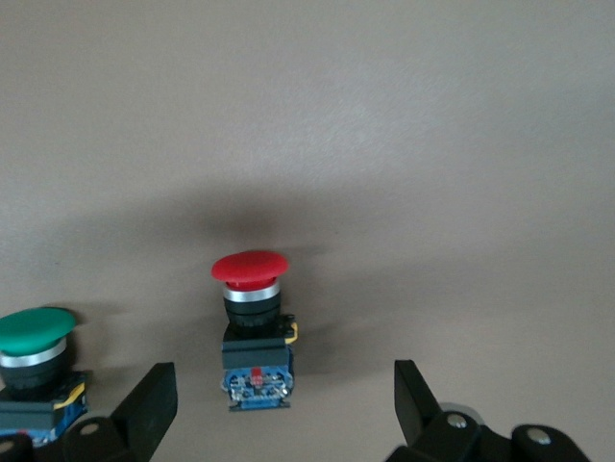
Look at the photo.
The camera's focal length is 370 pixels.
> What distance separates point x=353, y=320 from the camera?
0.220 m
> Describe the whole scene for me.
Two mushroom-shaped push buttons, one red and one green, are on a plain grey surface, each with a dark body and blue parts at its base. Black gripper fingers reach in from the bottom left and bottom right. The rest of the surface is empty apart from soft shadows.
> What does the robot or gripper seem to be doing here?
It seems to be getting ready to pick up or press one of the items lying in front of it.
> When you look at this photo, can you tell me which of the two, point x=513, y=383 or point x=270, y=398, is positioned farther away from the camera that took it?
Point x=513, y=383
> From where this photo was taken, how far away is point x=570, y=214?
0.215 m
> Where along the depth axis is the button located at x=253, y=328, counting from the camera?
0.196 m
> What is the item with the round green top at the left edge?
A green push button switch
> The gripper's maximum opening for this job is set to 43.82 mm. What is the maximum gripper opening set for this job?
The maximum gripper opening is set to 43.82 mm.
